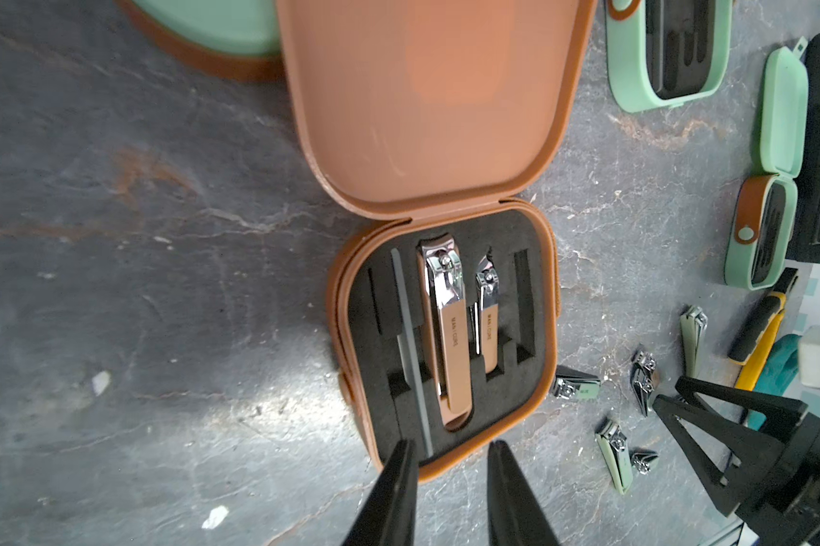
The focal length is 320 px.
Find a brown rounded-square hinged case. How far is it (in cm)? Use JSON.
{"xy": [431, 88], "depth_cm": 10.2}
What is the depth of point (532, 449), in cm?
20.7
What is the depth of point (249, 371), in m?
0.114
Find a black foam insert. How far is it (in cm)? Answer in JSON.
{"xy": [504, 234], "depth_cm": 14.8}
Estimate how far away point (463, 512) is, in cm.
18.4
